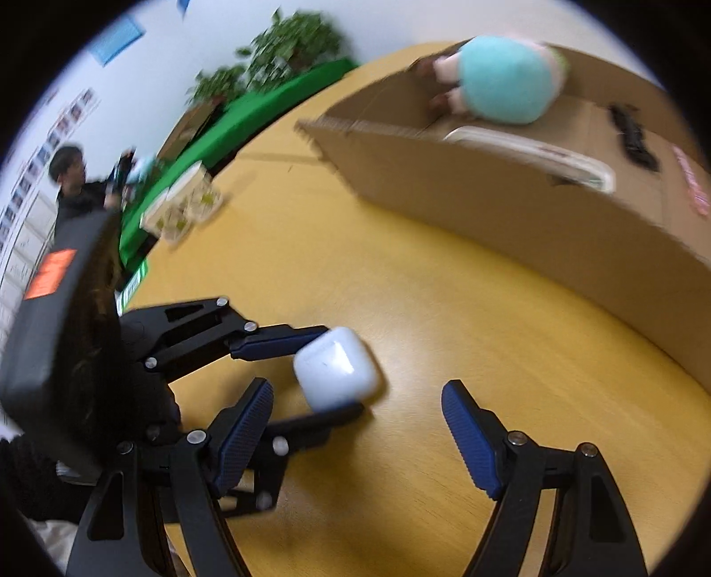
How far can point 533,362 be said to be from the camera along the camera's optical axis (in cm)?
11.8

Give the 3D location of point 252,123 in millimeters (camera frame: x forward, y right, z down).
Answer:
(753, -373, -640)

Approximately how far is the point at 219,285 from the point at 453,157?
9.43 inches

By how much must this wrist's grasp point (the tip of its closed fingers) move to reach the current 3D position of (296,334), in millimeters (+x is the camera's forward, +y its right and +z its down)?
(19, -35, -20)

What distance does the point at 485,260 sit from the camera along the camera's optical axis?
0.511 feet

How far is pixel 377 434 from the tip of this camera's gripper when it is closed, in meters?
0.035

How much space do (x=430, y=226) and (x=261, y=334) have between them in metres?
0.135

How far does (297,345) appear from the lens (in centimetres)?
15.0

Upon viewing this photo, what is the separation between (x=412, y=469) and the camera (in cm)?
11.9

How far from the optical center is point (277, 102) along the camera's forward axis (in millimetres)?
779

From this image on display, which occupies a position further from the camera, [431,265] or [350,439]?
[431,265]

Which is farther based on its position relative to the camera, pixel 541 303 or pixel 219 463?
pixel 541 303

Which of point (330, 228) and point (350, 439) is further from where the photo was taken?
point (330, 228)

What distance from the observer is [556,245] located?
108 mm

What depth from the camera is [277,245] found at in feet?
0.797

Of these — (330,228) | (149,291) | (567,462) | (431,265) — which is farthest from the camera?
(149,291)

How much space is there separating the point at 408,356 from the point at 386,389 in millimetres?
22

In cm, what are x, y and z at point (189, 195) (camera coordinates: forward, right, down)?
(31.1, -23.8, -15.4)

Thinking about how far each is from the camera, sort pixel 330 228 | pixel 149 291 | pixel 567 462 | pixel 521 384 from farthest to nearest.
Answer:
pixel 149 291 > pixel 330 228 > pixel 521 384 > pixel 567 462

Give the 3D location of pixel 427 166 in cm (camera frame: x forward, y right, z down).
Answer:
(12.6, 3.6, -7.2)

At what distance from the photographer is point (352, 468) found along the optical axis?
0.130 metres

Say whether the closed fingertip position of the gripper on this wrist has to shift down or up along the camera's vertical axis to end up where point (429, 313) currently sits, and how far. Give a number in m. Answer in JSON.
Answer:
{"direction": "up", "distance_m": 0.031}

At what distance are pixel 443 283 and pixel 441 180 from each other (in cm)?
6.2

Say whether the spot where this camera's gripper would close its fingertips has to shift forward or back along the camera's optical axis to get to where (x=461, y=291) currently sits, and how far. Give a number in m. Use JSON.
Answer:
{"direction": "forward", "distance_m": 0.024}

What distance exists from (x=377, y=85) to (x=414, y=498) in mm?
292

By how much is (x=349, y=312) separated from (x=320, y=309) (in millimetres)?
23

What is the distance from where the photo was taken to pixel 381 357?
15.6 cm
